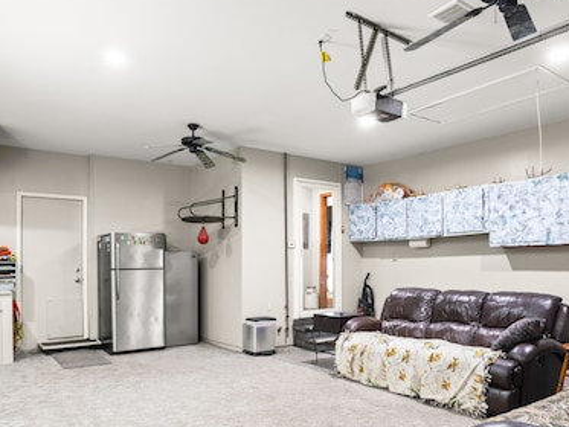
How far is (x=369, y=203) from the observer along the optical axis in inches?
277

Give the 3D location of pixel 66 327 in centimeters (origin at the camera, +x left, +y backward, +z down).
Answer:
(317, -652, 166)

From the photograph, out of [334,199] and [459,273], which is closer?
[459,273]

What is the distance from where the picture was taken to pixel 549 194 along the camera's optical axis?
4.86m

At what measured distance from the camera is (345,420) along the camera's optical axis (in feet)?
11.6

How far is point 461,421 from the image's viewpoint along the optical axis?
356 cm

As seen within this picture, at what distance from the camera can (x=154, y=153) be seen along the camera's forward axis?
6.80 m

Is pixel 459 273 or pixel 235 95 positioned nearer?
pixel 235 95

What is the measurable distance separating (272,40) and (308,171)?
12.5 feet

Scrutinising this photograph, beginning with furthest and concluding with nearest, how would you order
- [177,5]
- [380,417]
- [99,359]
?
[99,359], [380,417], [177,5]

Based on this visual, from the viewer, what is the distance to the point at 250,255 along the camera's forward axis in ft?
21.1

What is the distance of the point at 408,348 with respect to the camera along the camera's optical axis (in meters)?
4.29

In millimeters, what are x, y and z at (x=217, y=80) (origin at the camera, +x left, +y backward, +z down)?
(587, -4115, -1145)

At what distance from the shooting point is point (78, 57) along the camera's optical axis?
11.9 ft

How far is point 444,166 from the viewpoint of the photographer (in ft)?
21.0

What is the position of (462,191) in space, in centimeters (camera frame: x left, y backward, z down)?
(-220, -574, -25)

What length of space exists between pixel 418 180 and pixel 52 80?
4.83 meters

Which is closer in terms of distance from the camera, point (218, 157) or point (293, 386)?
point (293, 386)

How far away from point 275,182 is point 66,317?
3.62 meters

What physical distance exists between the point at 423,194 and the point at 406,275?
1192 millimetres

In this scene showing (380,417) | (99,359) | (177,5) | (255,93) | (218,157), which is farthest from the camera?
(218,157)

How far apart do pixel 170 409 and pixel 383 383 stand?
2.06 m

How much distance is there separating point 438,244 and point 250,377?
10.4 ft
